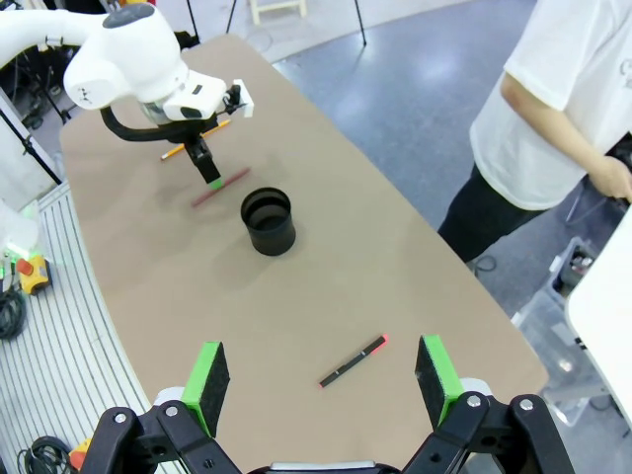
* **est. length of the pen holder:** 119mm.
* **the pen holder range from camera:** 607mm.
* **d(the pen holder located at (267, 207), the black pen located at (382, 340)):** 293mm.
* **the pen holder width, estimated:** 78mm.
